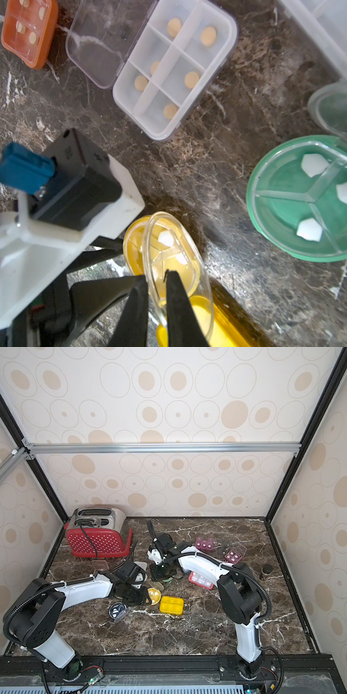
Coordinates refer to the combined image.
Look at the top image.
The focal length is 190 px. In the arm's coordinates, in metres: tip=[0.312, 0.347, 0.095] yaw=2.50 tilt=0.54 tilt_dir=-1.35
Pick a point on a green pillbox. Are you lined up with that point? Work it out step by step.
Green pillbox: pixel (316, 198)
Where the gripper would land: (198, 223)
Offset right in the picture ≈ 0.080 m
Offset up in the picture ≈ 0.032 m
Picture right, in the arm's axes = (cos(yaw), sin(yaw)) = (cos(2.50), sin(2.50)) = (-0.801, 0.598)
Picture up, in the arm's axes = (-sin(yaw), cos(yaw)) = (-0.598, -0.801)
Move = offset right × picture right + offset up × picture up = 0.080 × (-0.801, 0.598) + 0.032 × (-0.598, -0.801) = (-0.083, 0.022) m
Target = tip + move = (0.312, 0.347) + (-0.083, 0.022) = (0.229, 0.369) m
Length of the move = √((-0.083)² + 0.022²) = 0.086 m
Lined up (within 0.02 m)? 0.086 ≥ 0.02, so no
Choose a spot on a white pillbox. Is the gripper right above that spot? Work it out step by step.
White pillbox: pixel (174, 69)
Where the gripper would land: (198, 223)
Offset right in the picture ≈ -0.022 m
Offset up in the picture ≈ 0.121 m
Picture right, in the arm's axes = (cos(yaw), sin(yaw)) = (cos(2.50), sin(2.50)) = (-0.801, 0.598)
Picture up, in the arm's axes = (-sin(yaw), cos(yaw)) = (-0.598, -0.801)
Move = offset right × picture right + offset up × picture up = -0.022 × (-0.801, 0.598) + 0.121 × (-0.598, -0.801) = (-0.055, -0.110) m
Target = tip + move = (0.312, 0.347) + (-0.055, -0.110) = (0.257, 0.237) m
Length of the move = √((-0.055)² + (-0.110)²) = 0.123 m
Lined up (within 0.02 m)? 0.123 ≥ 0.02, so no
